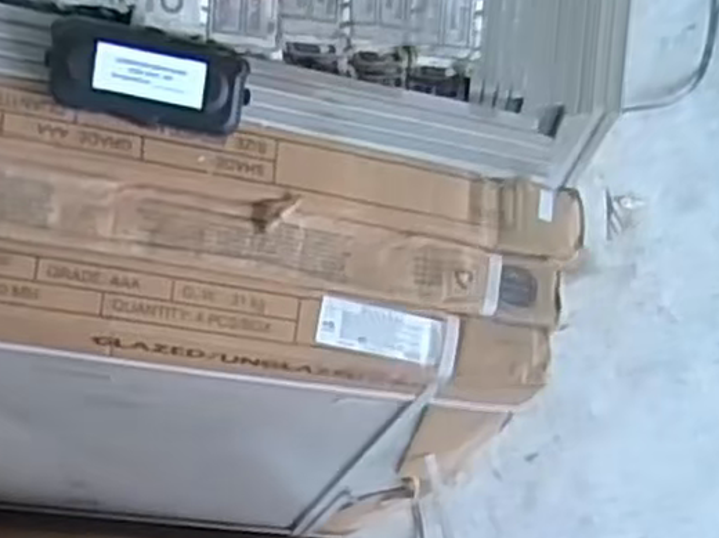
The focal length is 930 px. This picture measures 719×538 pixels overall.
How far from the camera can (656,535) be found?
1212 millimetres

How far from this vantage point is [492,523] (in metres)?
1.165

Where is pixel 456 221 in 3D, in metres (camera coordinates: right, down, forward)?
(0.063, -0.028, 0.601)

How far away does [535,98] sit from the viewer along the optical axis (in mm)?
628

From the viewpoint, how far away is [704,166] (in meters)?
1.271

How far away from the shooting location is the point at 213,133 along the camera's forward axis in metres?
0.552

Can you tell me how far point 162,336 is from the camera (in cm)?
56.5

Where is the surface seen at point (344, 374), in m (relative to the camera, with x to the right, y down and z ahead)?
(-0.009, 0.068, 0.593)

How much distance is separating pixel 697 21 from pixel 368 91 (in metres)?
0.852

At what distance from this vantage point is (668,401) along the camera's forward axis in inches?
48.67

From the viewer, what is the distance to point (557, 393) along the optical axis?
3.878 ft

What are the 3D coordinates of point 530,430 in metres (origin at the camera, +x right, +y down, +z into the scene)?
(0.222, 0.211, 1.183)

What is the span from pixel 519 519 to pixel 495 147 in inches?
27.59

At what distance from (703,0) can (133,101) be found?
1.003 m

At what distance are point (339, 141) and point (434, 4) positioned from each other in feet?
0.333

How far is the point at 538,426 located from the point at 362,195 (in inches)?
26.72

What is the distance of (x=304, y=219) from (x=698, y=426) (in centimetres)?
86.4

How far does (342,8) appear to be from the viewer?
579 mm
